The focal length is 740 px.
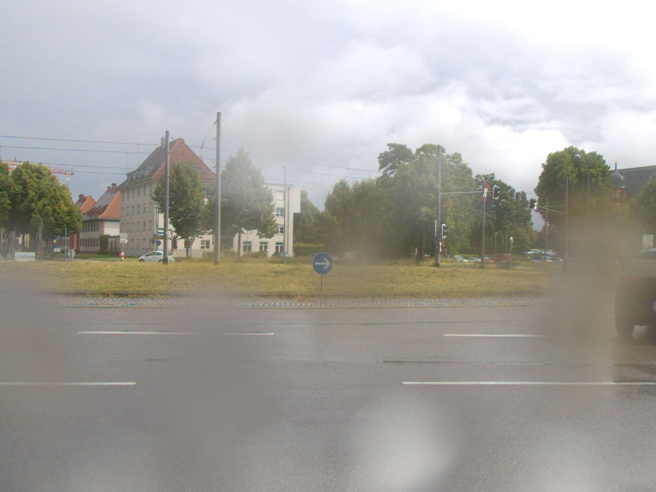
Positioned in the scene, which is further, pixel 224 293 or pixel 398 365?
pixel 224 293

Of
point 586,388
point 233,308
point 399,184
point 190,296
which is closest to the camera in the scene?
point 586,388

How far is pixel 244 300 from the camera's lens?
18.0m

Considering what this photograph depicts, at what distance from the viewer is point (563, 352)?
10.7 meters

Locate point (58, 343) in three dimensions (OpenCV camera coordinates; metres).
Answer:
(-3.95, 1.36, 10.93)

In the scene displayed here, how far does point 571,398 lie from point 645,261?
18.6 feet

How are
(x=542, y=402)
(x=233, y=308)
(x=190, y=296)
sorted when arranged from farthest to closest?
(x=190, y=296), (x=233, y=308), (x=542, y=402)

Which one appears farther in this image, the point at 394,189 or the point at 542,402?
the point at 394,189

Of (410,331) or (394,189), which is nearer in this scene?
(410,331)

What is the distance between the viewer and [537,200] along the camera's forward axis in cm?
6502

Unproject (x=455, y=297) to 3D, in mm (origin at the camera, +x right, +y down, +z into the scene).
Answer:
(3470, 1320, 19945)

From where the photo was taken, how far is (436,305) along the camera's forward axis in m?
18.0

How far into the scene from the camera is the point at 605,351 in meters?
10.6

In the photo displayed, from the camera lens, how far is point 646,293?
12057 mm

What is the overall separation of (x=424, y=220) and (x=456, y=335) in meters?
64.1

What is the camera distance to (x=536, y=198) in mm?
64980

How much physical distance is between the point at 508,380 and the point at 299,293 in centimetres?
1085

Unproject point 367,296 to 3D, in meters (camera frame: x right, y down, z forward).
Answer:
(1.06, 1.26, 19.50)

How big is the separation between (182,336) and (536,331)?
6146 millimetres

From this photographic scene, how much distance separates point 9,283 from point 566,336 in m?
14.8

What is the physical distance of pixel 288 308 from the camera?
1688 centimetres

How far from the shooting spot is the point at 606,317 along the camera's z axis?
12.5m

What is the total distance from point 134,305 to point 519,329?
8.36 meters
